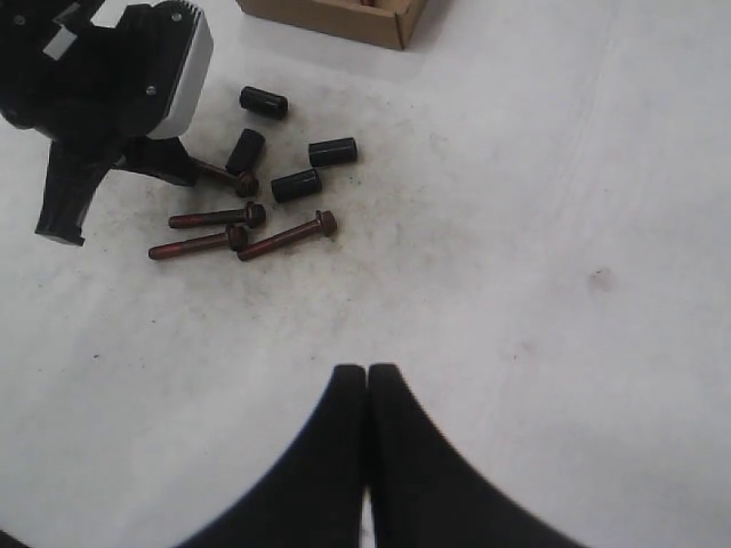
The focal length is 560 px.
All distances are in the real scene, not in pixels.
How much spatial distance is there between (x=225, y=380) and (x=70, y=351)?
0.406 feet

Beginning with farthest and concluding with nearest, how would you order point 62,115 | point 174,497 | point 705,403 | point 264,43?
1. point 264,43
2. point 174,497
3. point 705,403
4. point 62,115

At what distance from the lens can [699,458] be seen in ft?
1.024

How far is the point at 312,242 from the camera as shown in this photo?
400mm

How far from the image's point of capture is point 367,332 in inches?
14.62

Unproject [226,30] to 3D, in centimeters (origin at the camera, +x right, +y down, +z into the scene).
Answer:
(-12.0, -18.7, 47.9)

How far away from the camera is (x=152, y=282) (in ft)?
1.356

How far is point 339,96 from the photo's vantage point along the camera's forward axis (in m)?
0.437

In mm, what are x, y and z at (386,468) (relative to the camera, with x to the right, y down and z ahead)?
(3, 31, 80)

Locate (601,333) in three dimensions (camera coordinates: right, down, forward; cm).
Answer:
(14.3, 5.2, 34.3)

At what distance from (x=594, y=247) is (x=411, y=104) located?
0.550ft

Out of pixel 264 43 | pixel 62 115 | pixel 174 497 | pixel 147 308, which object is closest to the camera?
pixel 62 115

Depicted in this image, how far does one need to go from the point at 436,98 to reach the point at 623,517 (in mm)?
297

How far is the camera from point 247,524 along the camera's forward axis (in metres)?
0.063

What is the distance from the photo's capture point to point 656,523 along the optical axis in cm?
30.6

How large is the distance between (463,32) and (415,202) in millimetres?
146

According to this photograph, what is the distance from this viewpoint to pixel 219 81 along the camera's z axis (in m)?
0.463

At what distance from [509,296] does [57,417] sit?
32.2 centimetres

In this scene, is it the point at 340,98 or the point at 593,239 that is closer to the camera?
the point at 593,239

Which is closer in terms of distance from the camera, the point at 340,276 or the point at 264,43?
the point at 340,276

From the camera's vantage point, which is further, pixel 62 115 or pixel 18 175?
pixel 18 175

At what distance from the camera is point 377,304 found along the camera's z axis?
37.6 cm

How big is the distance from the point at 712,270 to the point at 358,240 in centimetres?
22.4
